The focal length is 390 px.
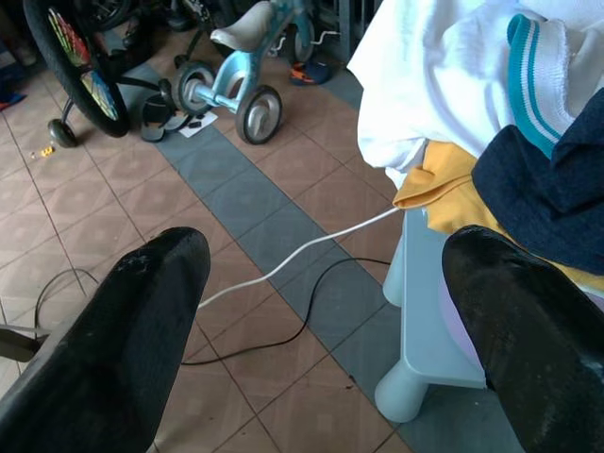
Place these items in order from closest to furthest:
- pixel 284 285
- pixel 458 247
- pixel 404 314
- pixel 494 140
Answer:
pixel 458 247, pixel 494 140, pixel 404 314, pixel 284 285

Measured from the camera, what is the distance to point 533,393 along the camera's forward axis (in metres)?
0.066

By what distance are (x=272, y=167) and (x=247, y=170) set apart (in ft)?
0.236

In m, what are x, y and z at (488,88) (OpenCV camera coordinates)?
(0.120, -0.088, 0.244)

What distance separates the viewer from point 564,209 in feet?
0.661

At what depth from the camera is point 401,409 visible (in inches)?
28.30

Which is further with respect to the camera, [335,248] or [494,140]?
[335,248]

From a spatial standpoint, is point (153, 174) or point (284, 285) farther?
point (153, 174)

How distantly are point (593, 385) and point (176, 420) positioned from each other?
2.959 feet

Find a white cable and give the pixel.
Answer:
(290, 257)

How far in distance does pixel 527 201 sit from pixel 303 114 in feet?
3.386

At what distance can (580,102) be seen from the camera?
206 millimetres

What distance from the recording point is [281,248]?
0.968m

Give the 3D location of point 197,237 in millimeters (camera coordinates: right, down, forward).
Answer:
(-27, 3, 98)

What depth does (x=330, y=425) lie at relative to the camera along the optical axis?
2.543 ft

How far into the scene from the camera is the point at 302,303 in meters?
0.899

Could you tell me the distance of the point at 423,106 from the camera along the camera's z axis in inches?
11.19

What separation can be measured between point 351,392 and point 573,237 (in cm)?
69.5
